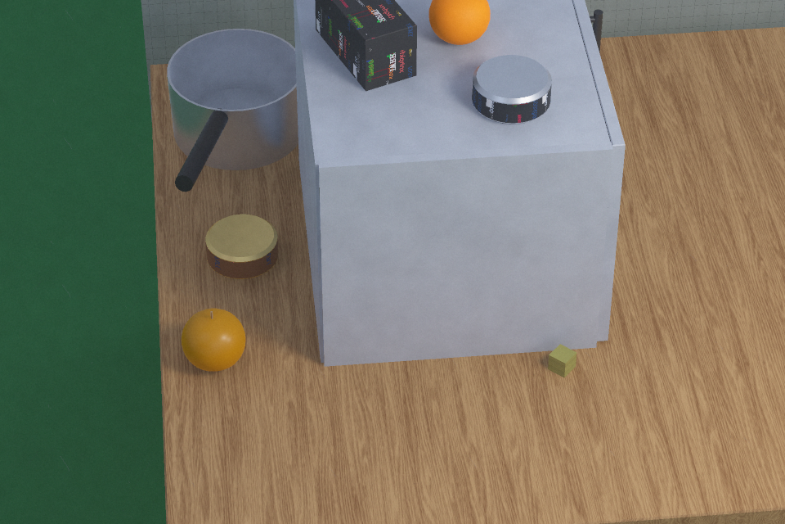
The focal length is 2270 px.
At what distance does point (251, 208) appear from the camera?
109.08 inches

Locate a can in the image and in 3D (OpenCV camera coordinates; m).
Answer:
[511,89], at (0.127, -0.183, 2.415)

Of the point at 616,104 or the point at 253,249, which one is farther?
the point at 616,104

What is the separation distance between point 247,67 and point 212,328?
51.6 cm

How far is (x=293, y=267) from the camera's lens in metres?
2.691

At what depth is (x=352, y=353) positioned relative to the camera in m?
2.557

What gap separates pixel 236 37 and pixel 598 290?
0.644 meters

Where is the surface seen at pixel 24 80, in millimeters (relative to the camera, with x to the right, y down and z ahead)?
(-649, -319, 4000)

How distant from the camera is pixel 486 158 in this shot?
2386 millimetres

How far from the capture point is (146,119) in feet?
12.858

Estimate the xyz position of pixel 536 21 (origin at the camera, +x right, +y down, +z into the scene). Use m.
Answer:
(0.162, -0.271, 2.566)

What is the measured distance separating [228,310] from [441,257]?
0.299 m

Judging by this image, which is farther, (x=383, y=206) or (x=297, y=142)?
(x=297, y=142)

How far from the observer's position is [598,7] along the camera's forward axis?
10.559 ft

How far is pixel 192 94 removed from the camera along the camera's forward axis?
114.71 inches

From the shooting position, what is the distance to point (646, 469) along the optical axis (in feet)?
8.034

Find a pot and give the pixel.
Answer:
(232, 84)

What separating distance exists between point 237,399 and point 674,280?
54.2 cm

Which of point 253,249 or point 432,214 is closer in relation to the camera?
point 432,214
